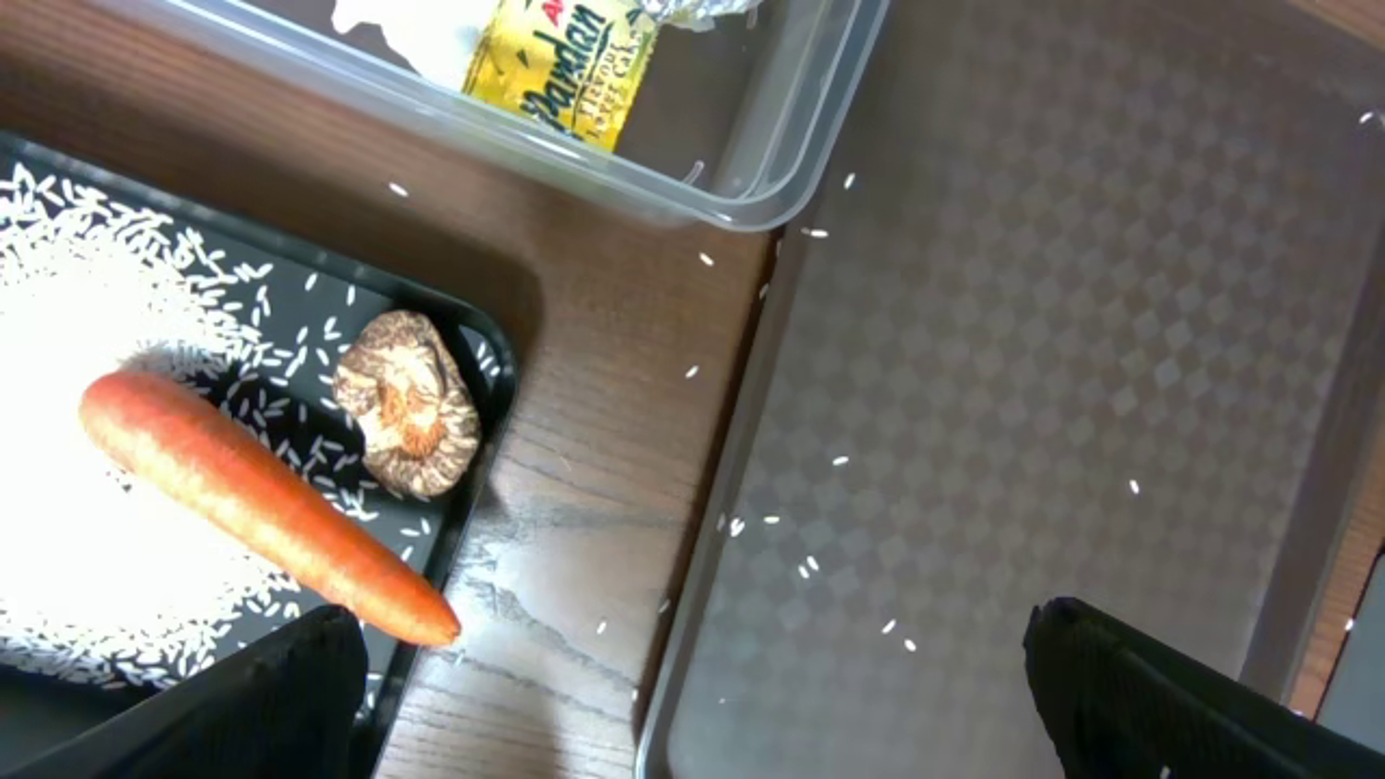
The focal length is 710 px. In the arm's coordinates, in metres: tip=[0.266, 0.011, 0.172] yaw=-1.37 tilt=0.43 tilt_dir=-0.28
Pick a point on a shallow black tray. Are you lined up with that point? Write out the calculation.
Shallow black tray: pixel (487, 345)
Going straight down, the gripper lands at: (597, 439)
Error right in the picture ≈ -0.040 m
Error up in the picture ≈ 0.037 m
Picture right, in the arm's axes = (cos(yaw), sin(yaw)) = (cos(-1.37), sin(-1.37)) = (0.199, -0.980)
Picture up, in the arm's axes = (-sin(yaw), cos(yaw)) = (0.980, 0.199)
Move = error right * picture right + error up * picture up = -0.040 * (0.199, -0.980) + 0.037 * (0.980, 0.199) = (0.028, 0.047) m
Goal = tip + move = (0.266, 0.011) + (0.028, 0.047) = (0.294, 0.058) m
Length of the move = sqrt(0.028^2 + 0.047^2) = 0.055 m
Lined up (within 0.02 m)? 0.055 >= 0.02, so no
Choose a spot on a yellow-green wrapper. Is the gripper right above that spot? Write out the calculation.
Yellow-green wrapper: pixel (568, 70)
Going straight down, the gripper lands at: (597, 439)
Error right in the picture ≈ -0.012 m
Error up in the picture ≈ 0.131 m
Picture right, in the arm's axes = (cos(yaw), sin(yaw)) = (cos(-1.37), sin(-1.37)) = (0.199, -0.980)
Picture up, in the arm's axes = (-sin(yaw), cos(yaw)) = (0.980, 0.199)
Move = error right * picture right + error up * picture up = -0.012 * (0.199, -0.980) + 0.131 * (0.980, 0.199) = (0.126, 0.038) m
Goal = tip + move = (0.266, 0.011) + (0.126, 0.038) = (0.392, 0.049) m
Length of the move = sqrt(0.126^2 + 0.038^2) = 0.132 m
Lined up (within 0.02 m)? 0.132 >= 0.02, so no
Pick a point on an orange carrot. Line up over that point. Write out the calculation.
Orange carrot: pixel (258, 503)
Going straight down, the gripper lands at: (597, 439)
Error right in the picture ≈ -0.104 m
Error up in the picture ≈ -0.010 m
Picture right, in the arm's axes = (cos(yaw), sin(yaw)) = (cos(-1.37), sin(-1.37)) = (0.199, -0.980)
Picture up, in the arm's axes = (-sin(yaw), cos(yaw)) = (0.980, 0.199)
Move = error right * picture right + error up * picture up = -0.104 * (0.199, -0.980) + (-0.010) * (0.980, 0.199) = (-0.030, 0.100) m
Goal = tip + move = (0.266, 0.011) + (-0.030, 0.100) = (0.236, 0.111) m
Length of the move = sqrt((-0.030)^2 + 0.100^2) = 0.104 m
Lined up already (within 0.02 m)? 0.104 >= 0.02, so no
